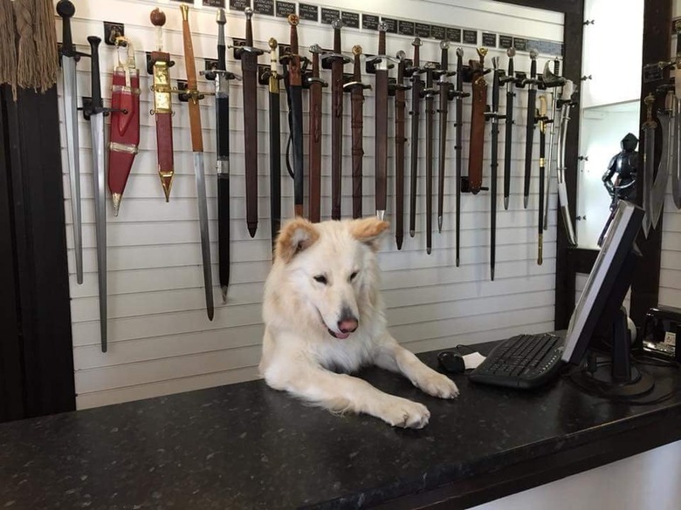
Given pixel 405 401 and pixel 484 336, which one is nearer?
pixel 405 401

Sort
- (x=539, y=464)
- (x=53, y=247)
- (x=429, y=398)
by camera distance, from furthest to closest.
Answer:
(x=53, y=247)
(x=429, y=398)
(x=539, y=464)

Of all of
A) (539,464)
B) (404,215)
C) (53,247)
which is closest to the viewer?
(539,464)

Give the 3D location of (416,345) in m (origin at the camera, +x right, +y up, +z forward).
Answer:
(0.50, -0.59, 3.36)

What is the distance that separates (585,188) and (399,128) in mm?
1630

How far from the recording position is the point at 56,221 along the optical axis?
7.68 feet

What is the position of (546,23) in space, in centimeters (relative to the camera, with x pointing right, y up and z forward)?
(143, 161, 358)

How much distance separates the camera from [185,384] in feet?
8.93

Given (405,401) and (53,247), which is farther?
(53,247)

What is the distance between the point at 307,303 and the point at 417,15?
228 centimetres

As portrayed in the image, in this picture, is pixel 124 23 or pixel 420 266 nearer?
pixel 124 23

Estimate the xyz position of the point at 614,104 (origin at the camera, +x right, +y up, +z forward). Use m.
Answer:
(1.87, 1.03, 3.52)

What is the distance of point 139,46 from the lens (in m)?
2.44

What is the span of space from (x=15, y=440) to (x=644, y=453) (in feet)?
4.85

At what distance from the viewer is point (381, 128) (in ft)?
9.77

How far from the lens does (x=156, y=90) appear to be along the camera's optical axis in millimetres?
2400

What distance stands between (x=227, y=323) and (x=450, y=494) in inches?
76.8

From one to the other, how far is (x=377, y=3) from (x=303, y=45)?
0.55 meters

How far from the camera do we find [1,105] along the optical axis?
2244 mm

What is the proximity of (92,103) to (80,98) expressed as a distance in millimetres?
92

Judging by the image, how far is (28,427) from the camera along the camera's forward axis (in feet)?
3.93

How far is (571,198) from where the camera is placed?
148 inches

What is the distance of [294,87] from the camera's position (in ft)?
8.78
